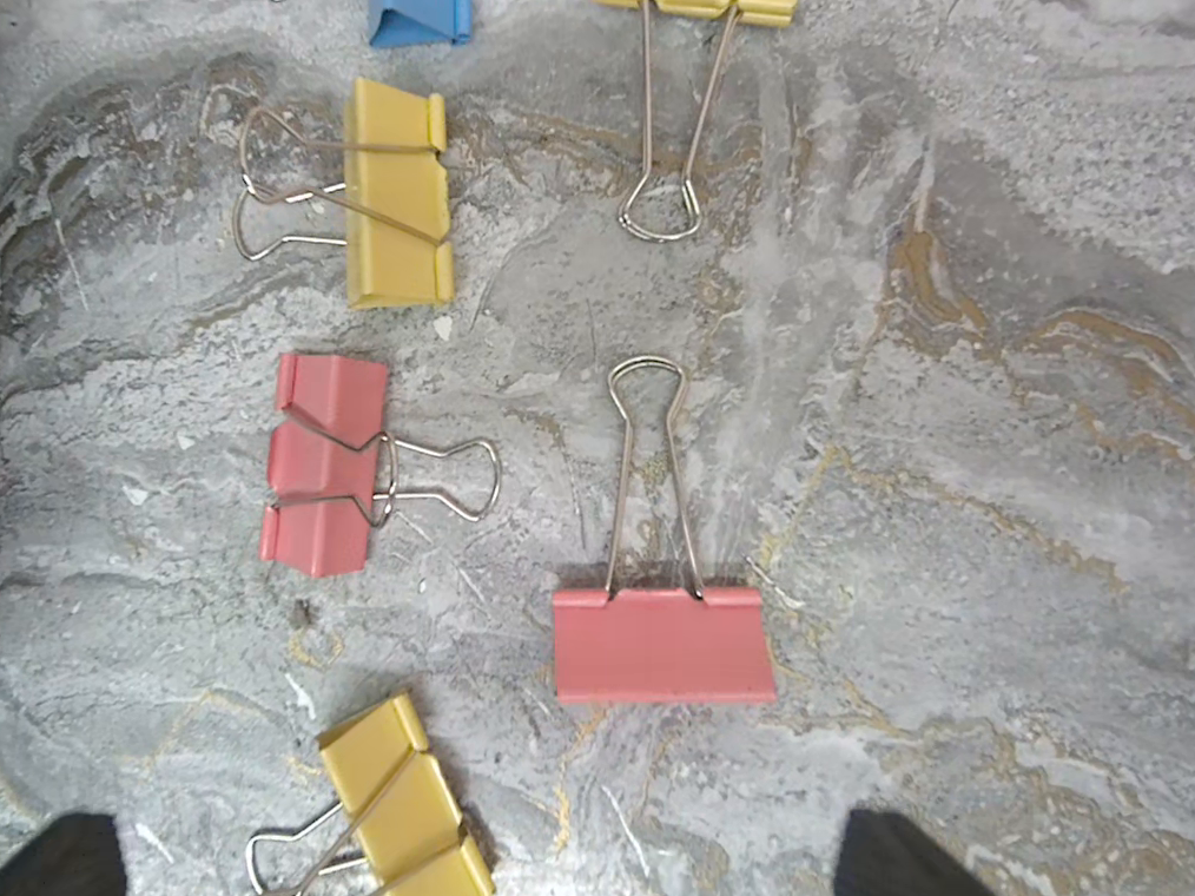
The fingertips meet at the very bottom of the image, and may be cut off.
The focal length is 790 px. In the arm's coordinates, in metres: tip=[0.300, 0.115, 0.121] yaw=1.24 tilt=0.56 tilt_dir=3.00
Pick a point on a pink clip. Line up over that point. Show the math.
Pink clip: pixel (645, 645)
Where the gripper would land: (541, 651)
Error right in the image ≈ 0.026 m
Error up in the image ≈ 0.005 m
Image right, in the arm's axes = (cos(yaw), sin(yaw)) = (cos(1.24), sin(1.24)) = (0.325, 0.946)
Image up, in the arm's axes = (-sin(yaw), cos(yaw)) = (-0.946, 0.325)
Move = error right × image right + error up × image up = 0.026 × (0.325, 0.946) + 0.005 × (-0.946, 0.325) = (0.004, 0.026) m
Goal = tip + move = (0.300, 0.115) + (0.004, 0.026) = (0.304, 0.141) m
Length of the move = √(0.004² + 0.026²) = 0.026 m
Lined up to begin with (within 0.02 m)? 0.026 ≥ 0.02, so no
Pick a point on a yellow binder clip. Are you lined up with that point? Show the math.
Yellow binder clip: pixel (394, 193)
Where the gripper would land: (541, 651)
Error right in the image ≈ -0.036 m
Error up in the image ≈ 0.108 m
Image right, in the arm's axes = (cos(yaw), sin(yaw)) = (cos(1.24), sin(1.24)) = (0.325, 0.946)
Image up, in the arm's axes = (-sin(yaw), cos(yaw)) = (-0.946, 0.325)
Move = error right × image right + error up × image up = -0.036 × (0.325, 0.946) + 0.108 × (-0.946, 0.325) = (-0.114, 0.001) m
Goal = tip + move = (0.300, 0.115) + (-0.114, 0.001) = (0.186, 0.116) m
Length of the move = √((-0.114)² + 0.001²) = 0.114 m
Lined up (within 0.02 m)? 0.114 ≥ 0.02, so no
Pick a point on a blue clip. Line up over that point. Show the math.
Blue clip: pixel (417, 2)
Where the gripper would land: (541, 651)
Error right in the image ≈ -0.031 m
Error up in the image ≈ 0.154 m
Image right, in the arm's axes = (cos(yaw), sin(yaw)) = (cos(1.24), sin(1.24)) = (0.325, 0.946)
Image up, in the arm's axes = (-sin(yaw), cos(yaw)) = (-0.946, 0.325)
Move = error right × image right + error up × image up = -0.031 × (0.325, 0.946) + 0.154 × (-0.946, 0.325) = (-0.156, 0.021) m
Goal = tip + move = (0.300, 0.115) + (-0.156, 0.021) = (0.144, 0.136) m
Length of the move = √((-0.156)² + 0.021²) = 0.157 m
Lined up to begin with (within 0.02 m)? 0.157 ≥ 0.02, so no
